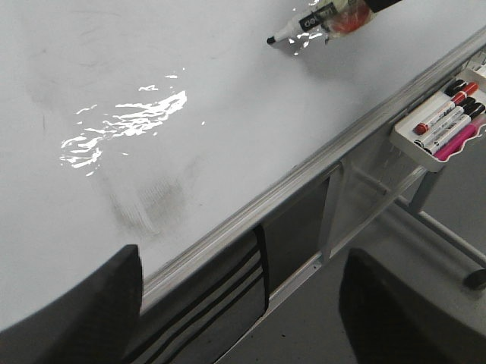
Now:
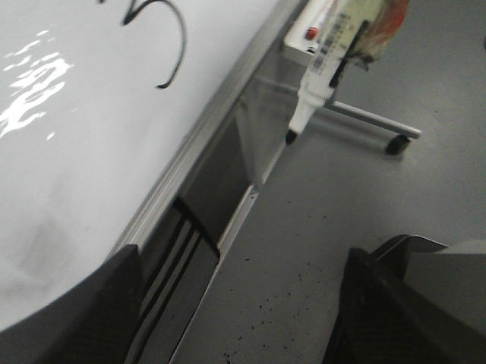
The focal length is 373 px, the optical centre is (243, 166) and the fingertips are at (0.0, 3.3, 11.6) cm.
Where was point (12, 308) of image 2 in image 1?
[127, 239]
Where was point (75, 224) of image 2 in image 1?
[194, 197]
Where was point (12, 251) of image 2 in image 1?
[146, 195]
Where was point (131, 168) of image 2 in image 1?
[247, 173]
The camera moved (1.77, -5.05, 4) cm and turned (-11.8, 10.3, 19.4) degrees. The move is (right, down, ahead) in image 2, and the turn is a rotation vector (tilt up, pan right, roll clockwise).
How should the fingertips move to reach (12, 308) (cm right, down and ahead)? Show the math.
Same point in image 1: (127, 239)
Lens distortion: small
Without the rotation = (127, 239) rotated by (11.8, -10.3, -19.4) degrees = (74, 212)
Shift in y = 212 - 308 = -96 px
Pixels from centre = 212 - 166 = 46 px
Depth = (focal length * move down - pixels from centre * move ahead) / shift = (373 * (-5.05) - 46 * 4) / (-96) = (-1883.65 - 184) / (-96) = -2067.65 / (-96) = 21.5 cm
Right of the camera = (x - centre x) * depth / focal length = (12 - 243) * 21.5 / 373 = -13.3 cm
Down from the camera = (y - centre y) * depth / focal length = (308 - 166) * 21.5 / 373 = 8.2 cm
From the fingertips = (right, down, depth) - fingertips = (-13.3, 8.2, 21.5) - (0.0, 3.3, 11.6) = (-13.3, 4.9, 9.9) cm
If I closed now, would that point be between the fingertips? no
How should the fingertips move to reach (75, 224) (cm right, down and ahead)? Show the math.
Same point in image 1: (194, 197)
Lens distortion: small
Without the rotation = (194, 197) rotated by (11.8, -10.3, -19.4) degrees = (125, 148)
Shift in y = 148 - 224 = -76 px
Pixels from centre = 148 - 166 = -18 px
Depth = (focal length * move down - pixels from centre * move ahead) / shift = (373 * (-5.05) - (-18) * 4) / (-76) = (-1883.65 - (-72)) / (-76) = -1811.65 / (-76) = 23.8 cm
Right of the camera ≈ -10.6 cm
Down from the camera ≈ 3.6 cm
From the fingertips = (right, down, depth) - fingertips = (-10.6, 3.6, 23.8) - (0.0, 3.3, 11.6) = (-10.6, 0.3, 12.2) cm
If I closed now, would that point be between the fingertips? no
